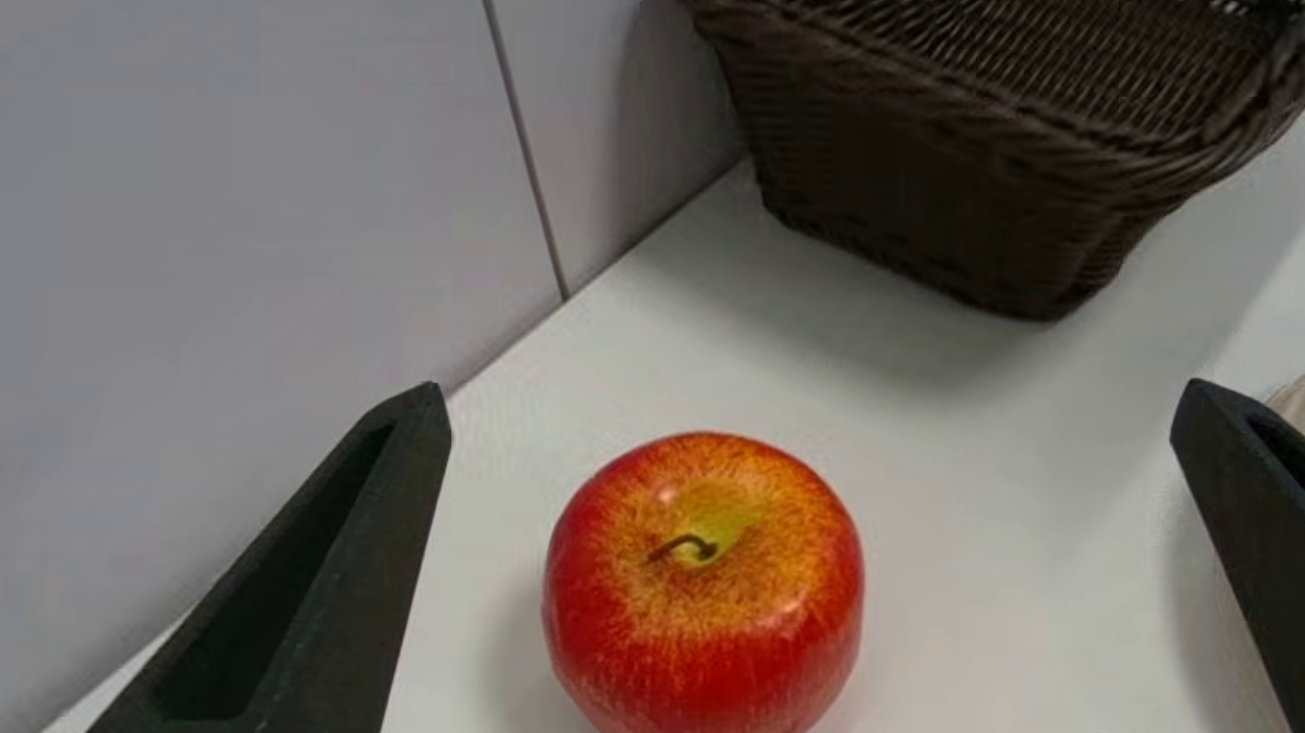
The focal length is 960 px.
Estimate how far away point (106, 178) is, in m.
0.233
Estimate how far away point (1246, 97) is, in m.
0.258
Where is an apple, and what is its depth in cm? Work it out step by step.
Location: (703, 596)
Endpoints: (546, 584), (862, 614)
Apparent size = √((862 − 546)² + (614 − 584)²) = 317 px
True size ≈ 7.7 cm
Distance = focal length × true size ÷ apparent size = 960 × 7.7 ÷ 317 = 23.3 cm
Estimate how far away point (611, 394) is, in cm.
35.3
